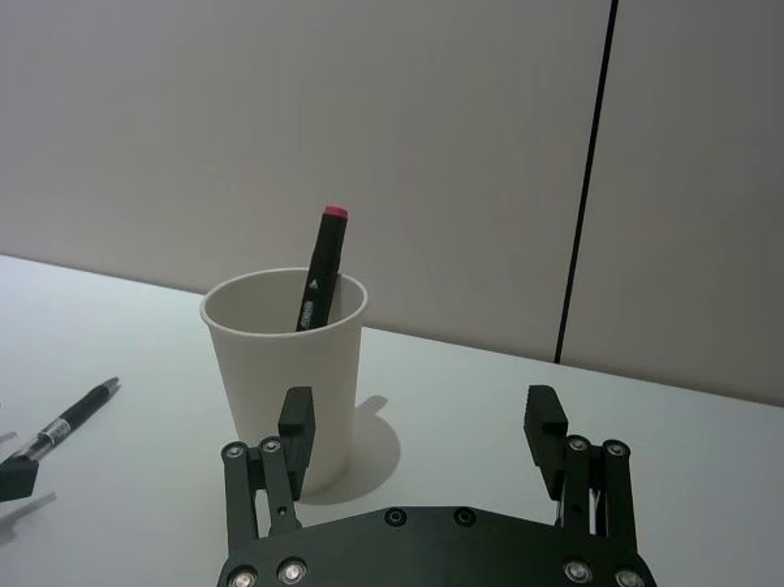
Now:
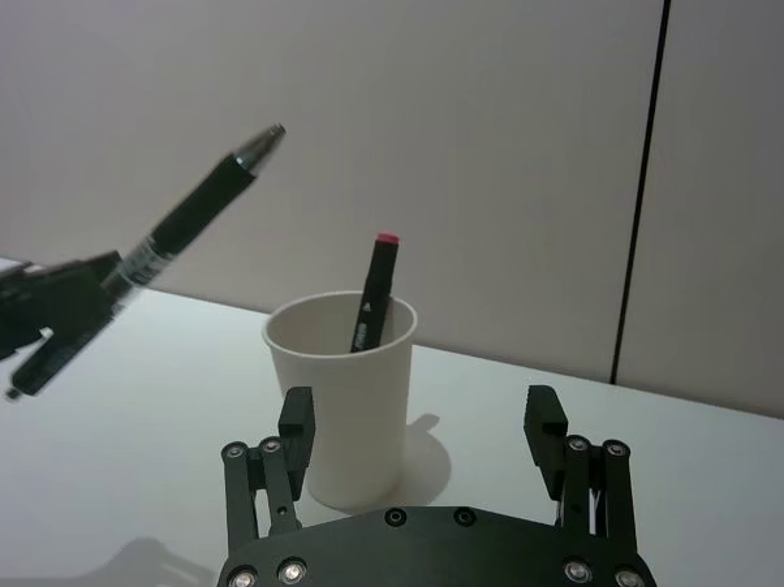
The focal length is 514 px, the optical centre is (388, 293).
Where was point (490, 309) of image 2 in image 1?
[438, 288]
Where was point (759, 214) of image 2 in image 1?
[701, 196]
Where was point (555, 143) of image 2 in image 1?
[507, 119]
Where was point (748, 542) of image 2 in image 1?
[686, 512]
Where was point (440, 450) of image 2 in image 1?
[389, 433]
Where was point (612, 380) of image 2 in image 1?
[557, 359]
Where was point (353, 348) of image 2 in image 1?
[299, 326]
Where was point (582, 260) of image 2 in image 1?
[531, 240]
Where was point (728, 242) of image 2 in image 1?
[671, 223]
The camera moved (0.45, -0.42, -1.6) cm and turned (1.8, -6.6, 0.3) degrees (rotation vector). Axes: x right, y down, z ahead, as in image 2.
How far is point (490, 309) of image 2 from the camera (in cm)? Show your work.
In image 1: (438, 288)
Lens distortion: small
With the camera's turn undone = (438, 288) rotated by (-1.8, 6.6, -0.3) degrees = (499, 304)
Disparity in x = 499 − 490 = 9 px, too small to triangulate
Depth by eye ≈ 46.0 cm
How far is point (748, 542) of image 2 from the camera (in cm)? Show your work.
In image 1: (686, 512)
Lens distortion: small
With the camera's turn undone = (686, 512) rotated by (-1.8, 6.6, -0.3) degrees = (778, 548)
Disparity in x = 778 − 748 = 30 px
Pixels from centre = 778 − 388 = 390 px
Depth = (focal length × move right − pixels from centre × move ahead) ÷ disparity = (514 × 0.45 − 390 × (-1.6)) ÷ 30 = (231.3 − (-624)) ÷ 30 = 855.3 ÷ 30 = 28.5 cm
